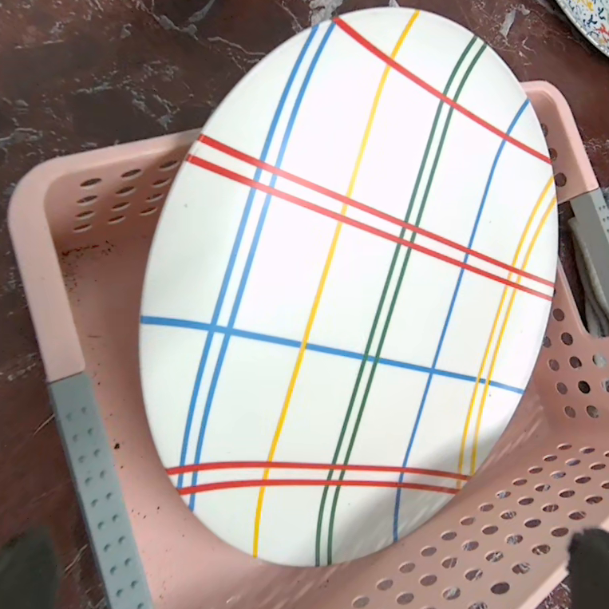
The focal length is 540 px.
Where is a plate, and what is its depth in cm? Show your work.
Location: (349, 268)
Edge pixels: (278, 563), (418, 11)
Apparent span = √((418 − 278)² + (563 − 11)²) = 569 px
Real span ≈ 24.5 cm
Distance from the camera = focal length × real span / apparent span = 540 × 24.5 / 569 = 23.3 cm
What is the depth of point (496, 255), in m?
0.309
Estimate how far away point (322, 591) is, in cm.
26.3
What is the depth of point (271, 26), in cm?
33.4
